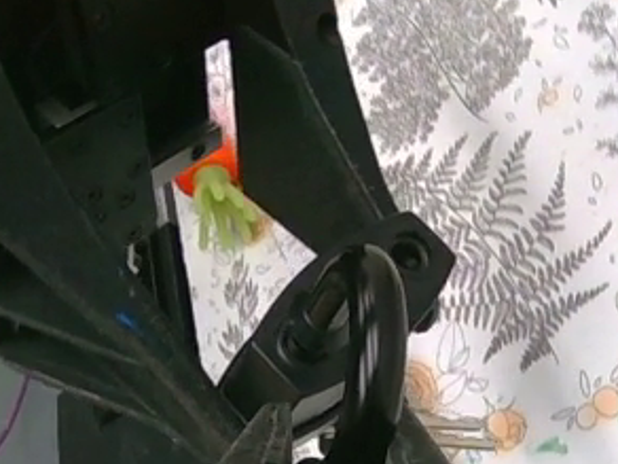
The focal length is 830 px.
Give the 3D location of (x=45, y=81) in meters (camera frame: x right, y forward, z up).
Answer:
(-0.062, 0.202, 0.035)

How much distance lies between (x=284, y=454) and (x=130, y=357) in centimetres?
7.9

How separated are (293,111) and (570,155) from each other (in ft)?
0.655

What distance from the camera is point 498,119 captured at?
0.412 metres

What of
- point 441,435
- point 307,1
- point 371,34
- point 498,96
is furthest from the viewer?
point 371,34

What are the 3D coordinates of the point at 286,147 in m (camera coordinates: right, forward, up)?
(-0.006, 0.224, 0.022)

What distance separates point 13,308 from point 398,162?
0.283m

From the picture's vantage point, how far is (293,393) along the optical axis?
168mm

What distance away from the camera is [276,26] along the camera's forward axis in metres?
0.203

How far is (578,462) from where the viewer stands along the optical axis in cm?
30.1

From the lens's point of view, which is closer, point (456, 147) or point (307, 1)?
point (307, 1)

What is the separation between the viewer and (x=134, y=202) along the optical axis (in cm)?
23.2

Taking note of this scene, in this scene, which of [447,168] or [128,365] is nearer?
[128,365]

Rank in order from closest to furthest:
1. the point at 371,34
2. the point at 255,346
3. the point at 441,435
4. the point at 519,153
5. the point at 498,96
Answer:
the point at 255,346, the point at 441,435, the point at 519,153, the point at 498,96, the point at 371,34

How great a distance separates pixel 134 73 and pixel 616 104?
0.786 ft

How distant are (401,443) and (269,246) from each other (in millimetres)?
374

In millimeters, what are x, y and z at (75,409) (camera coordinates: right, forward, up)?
(-156, 555, -119)

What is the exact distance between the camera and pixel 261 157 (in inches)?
9.36

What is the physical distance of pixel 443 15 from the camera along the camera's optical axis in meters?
0.480

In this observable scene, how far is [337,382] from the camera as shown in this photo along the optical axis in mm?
165

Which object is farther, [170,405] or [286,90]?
[286,90]

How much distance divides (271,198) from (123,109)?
5.2 centimetres

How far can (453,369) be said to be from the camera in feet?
1.179
